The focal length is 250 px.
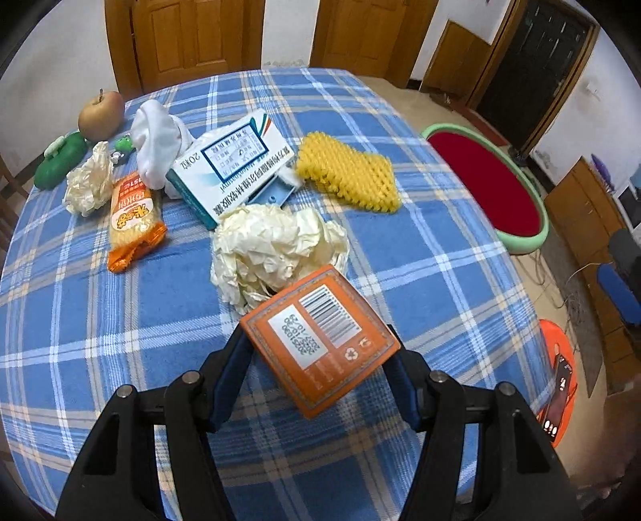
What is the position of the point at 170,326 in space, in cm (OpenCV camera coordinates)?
(-8.5, 3.6, 12.1)

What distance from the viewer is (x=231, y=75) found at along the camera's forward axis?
0.29 meters

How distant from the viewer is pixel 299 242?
104 mm

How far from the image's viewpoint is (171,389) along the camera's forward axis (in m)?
0.07

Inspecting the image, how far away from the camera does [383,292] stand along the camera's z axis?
15.1cm

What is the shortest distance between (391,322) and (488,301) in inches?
3.67

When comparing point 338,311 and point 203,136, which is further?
point 203,136

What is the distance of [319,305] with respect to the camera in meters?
0.10

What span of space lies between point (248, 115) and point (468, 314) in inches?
8.52

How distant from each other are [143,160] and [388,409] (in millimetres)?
217

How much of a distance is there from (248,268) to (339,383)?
5.8 cm

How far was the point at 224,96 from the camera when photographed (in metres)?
0.25

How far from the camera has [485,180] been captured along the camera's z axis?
1.236 ft

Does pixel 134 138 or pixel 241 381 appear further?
pixel 134 138

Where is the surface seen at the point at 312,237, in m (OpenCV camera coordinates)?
(-0.002, -0.012, 0.107)

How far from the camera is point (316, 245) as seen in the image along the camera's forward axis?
4.24 inches

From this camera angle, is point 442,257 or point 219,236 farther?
point 442,257

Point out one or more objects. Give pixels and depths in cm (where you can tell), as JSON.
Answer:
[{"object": "white bag", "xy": [156, 136], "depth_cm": 11.8}, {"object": "green toy", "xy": [60, 160]}, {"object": "orange box", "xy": [320, 340], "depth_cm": 8.9}, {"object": "orange snack packet", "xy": [134, 220], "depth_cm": 12.6}, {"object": "apple", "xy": [100, 114]}, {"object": "white-and-blue carton", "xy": [232, 168], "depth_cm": 14.6}]
